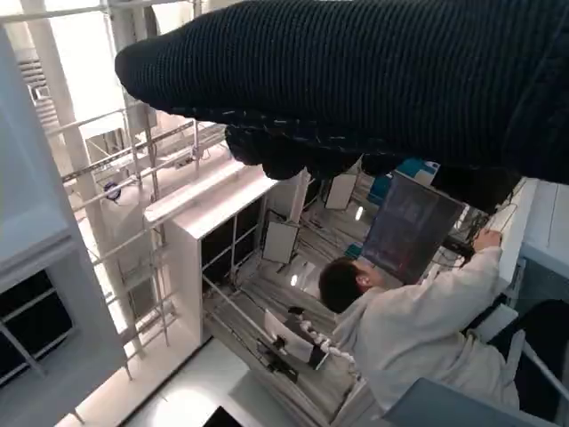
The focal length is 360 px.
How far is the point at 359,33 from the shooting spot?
6.0 centimetres

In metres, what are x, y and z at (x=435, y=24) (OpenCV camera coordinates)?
(0.023, -0.029, 0.055)

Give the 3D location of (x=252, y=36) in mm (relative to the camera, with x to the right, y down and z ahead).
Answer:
(-6, -34, 69)

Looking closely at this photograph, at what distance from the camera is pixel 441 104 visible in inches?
2.25

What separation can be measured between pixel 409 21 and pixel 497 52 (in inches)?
0.55

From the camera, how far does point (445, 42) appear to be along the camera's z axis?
5.5cm

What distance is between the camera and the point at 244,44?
0.070 m

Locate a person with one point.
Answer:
(400,330)

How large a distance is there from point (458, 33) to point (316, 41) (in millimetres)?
23

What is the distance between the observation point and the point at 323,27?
0.208ft

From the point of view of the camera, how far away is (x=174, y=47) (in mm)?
79

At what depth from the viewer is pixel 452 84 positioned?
5.6 centimetres

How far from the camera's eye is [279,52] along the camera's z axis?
66 mm
